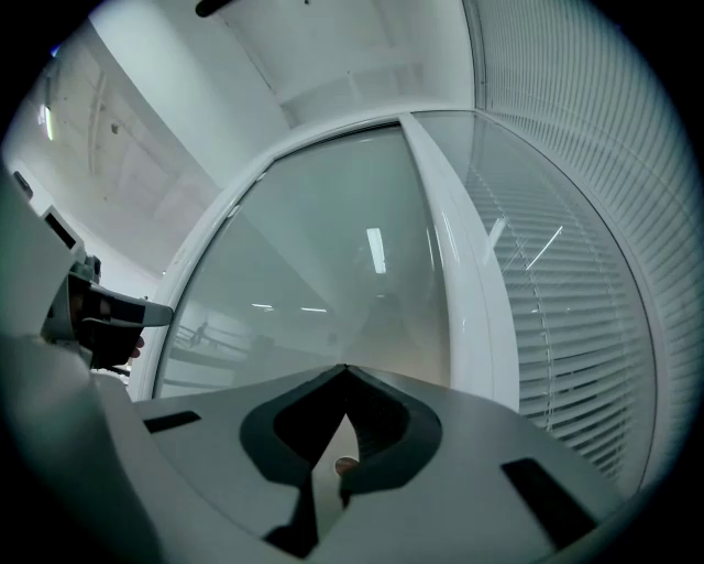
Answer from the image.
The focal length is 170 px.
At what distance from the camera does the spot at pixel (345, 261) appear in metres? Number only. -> 0.355
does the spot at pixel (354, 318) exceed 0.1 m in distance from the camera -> yes
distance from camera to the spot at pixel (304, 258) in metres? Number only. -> 0.401
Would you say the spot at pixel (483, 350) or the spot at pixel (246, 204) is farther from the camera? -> spot at pixel (246, 204)
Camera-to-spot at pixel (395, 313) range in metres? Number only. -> 0.230
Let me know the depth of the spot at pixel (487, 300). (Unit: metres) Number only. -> 0.168
